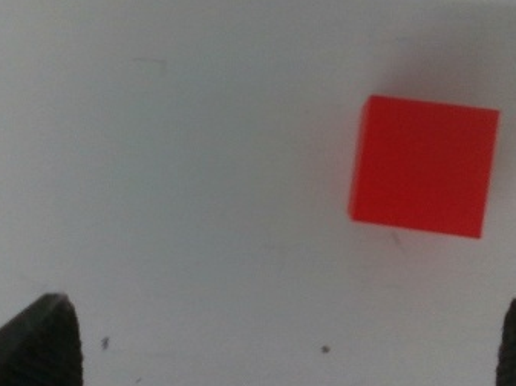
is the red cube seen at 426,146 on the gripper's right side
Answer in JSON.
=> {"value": true}
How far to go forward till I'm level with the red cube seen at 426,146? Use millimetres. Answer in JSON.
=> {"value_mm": 149}
